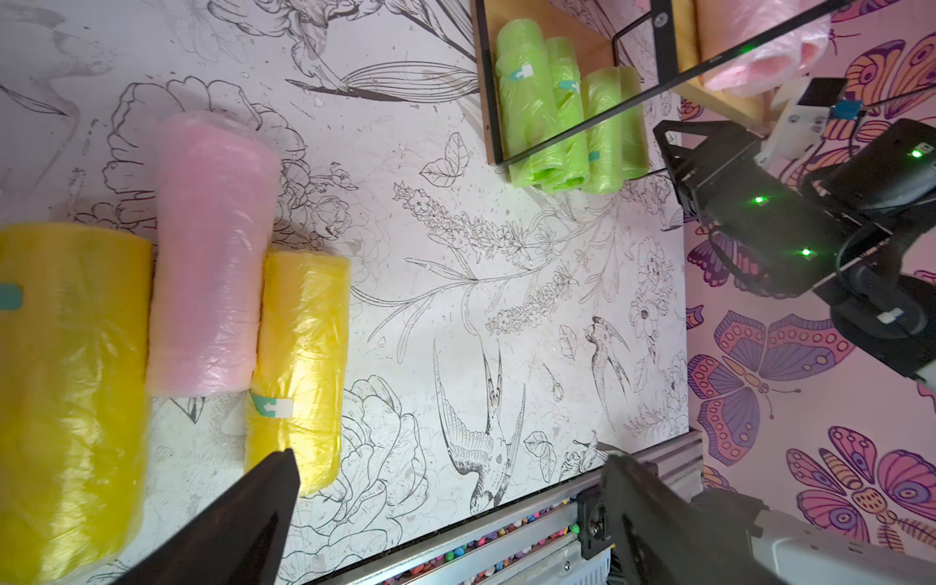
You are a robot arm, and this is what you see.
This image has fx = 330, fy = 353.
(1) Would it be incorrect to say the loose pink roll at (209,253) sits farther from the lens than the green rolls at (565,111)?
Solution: yes
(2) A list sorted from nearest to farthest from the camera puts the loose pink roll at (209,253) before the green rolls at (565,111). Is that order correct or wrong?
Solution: correct
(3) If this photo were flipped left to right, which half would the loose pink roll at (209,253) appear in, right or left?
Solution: right
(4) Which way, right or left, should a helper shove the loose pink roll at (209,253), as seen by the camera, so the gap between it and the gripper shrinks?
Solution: right
